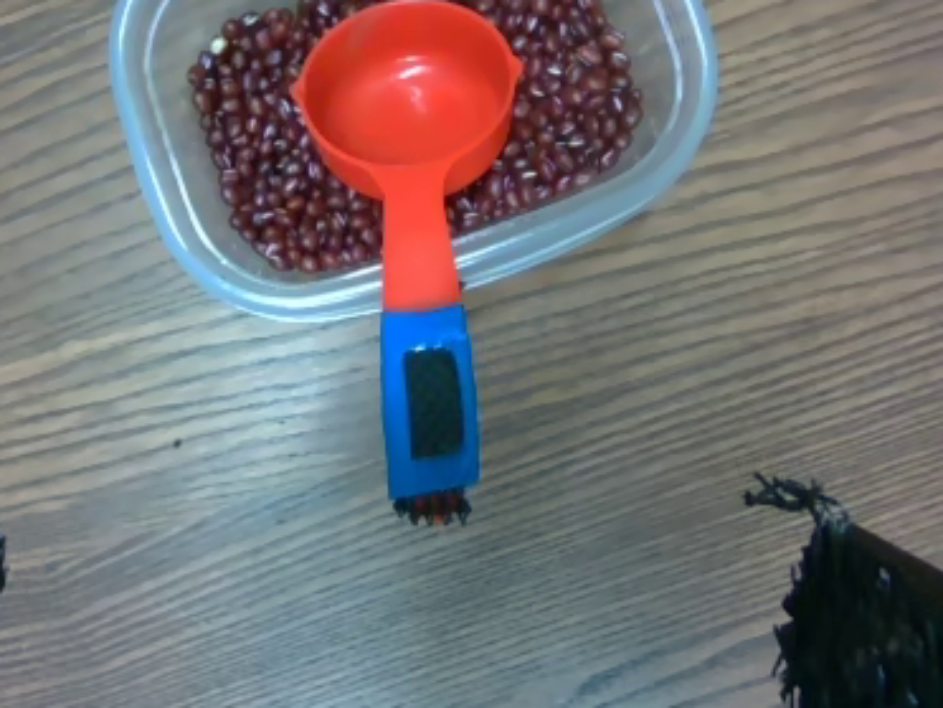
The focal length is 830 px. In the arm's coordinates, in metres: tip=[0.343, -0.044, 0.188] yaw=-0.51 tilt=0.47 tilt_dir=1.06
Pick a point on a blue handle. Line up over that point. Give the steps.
Blue handle: pixel (429, 389)
Spot straight below the gripper: (406, 420)
Error right in the image: about 0.005 m
Error up in the image: about 0.007 m
Image right, in the arm's axes = (cos(yaw), sin(yaw)) = (cos(-0.51), sin(-0.51)) = (0.873, -0.488)
Image up, in the arm's axes = (-sin(yaw), cos(yaw)) = (0.488, 0.873)
Move = error right * image right + error up * image up = 0.005 * (0.873, -0.488) + 0.007 * (0.488, 0.873) = (0.008, 0.004) m
New position = tip + move = (0.343, -0.044) + (0.008, 0.004) = (0.351, -0.040) m
Length of the move = sqrt(0.008^2 + 0.004^2) = 0.009 m
Already lined up (within 0.02 m)? 0.009 < 0.02, so yes
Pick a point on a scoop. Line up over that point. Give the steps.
Scoop: pixel (401, 87)
Spot straight below the gripper: (406, 420)
Error right in the image: about -0.003 m
Error up in the image: about 0.097 m
Image right, in the arm's axes = (cos(yaw), sin(yaw)) = (cos(-0.51), sin(-0.51)) = (0.873, -0.488)
Image up, in the arm's axes = (-sin(yaw), cos(yaw)) = (0.488, 0.873)
Move = error right * image right + error up * image up = -0.003 * (0.873, -0.488) + 0.097 * (0.488, 0.873) = (0.045, 0.086) m
New position = tip + move = (0.343, -0.044) + (0.045, 0.086) = (0.388, 0.042) m
Length of the move = sqrt(0.045^2 + 0.086^2) = 0.097 m
Already lined up (within 0.02 m)? 0.097 >= 0.02, so no
